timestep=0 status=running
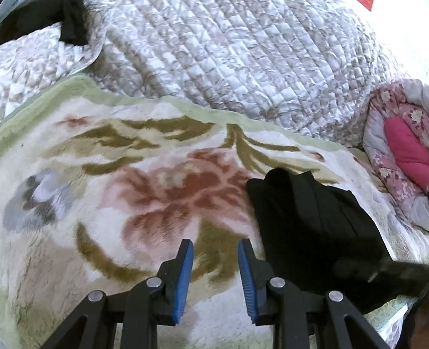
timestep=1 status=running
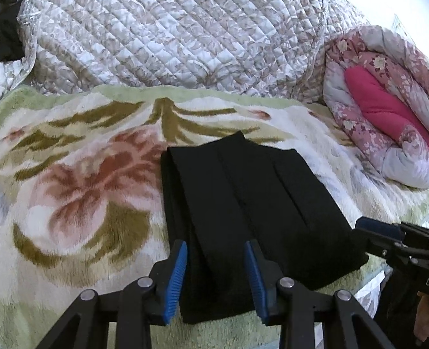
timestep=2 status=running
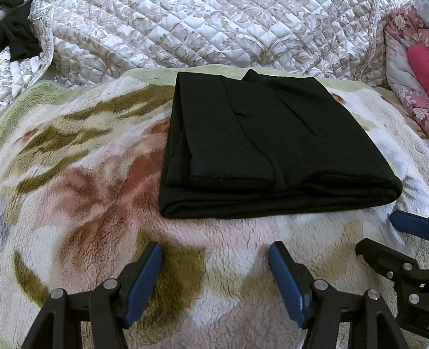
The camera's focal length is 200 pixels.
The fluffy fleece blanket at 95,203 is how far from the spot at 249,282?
Around 14.2 cm.
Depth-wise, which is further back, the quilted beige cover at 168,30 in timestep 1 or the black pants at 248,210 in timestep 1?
The quilted beige cover.
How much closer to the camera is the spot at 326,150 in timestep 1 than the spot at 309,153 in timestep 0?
6.0 cm.
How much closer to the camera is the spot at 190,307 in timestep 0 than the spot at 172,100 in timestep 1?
24.6 cm.
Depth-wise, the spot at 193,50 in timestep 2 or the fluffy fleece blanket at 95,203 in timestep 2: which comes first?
The fluffy fleece blanket at 95,203 in timestep 2.
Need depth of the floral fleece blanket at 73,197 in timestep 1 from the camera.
Around 19.1 cm.
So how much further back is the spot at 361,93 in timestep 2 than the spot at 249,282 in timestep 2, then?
Around 19.8 cm.
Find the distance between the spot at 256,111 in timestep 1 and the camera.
Around 41.1 cm.
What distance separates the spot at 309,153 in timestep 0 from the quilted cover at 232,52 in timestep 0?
Around 30.0 cm.
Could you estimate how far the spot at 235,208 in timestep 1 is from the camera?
Around 17.4 cm.
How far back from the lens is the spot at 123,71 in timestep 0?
Around 38.0 cm.
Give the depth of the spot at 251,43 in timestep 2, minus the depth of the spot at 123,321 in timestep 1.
27.3 cm.
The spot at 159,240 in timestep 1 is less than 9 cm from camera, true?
Nope.
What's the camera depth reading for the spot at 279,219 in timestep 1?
Around 17.9 cm.
